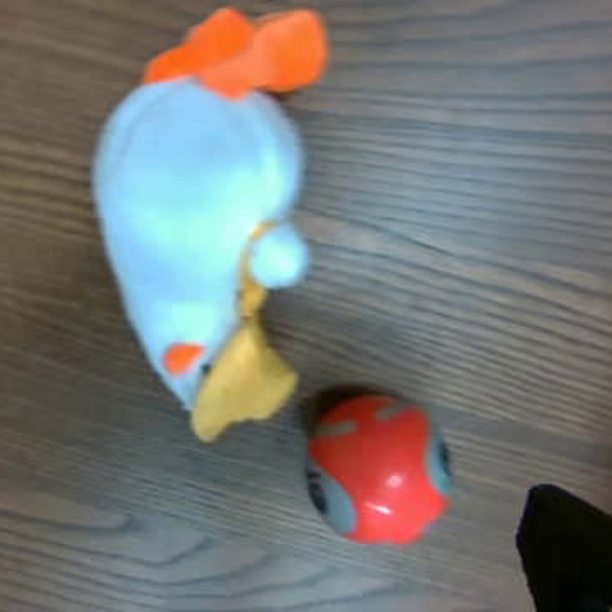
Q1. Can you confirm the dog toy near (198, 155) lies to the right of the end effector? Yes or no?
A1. No.

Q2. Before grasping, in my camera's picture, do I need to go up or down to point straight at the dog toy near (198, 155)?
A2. Up, toward the dog toy near (198, 155).

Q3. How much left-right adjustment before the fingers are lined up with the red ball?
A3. Roughly 4.5 cm right for the red ball.

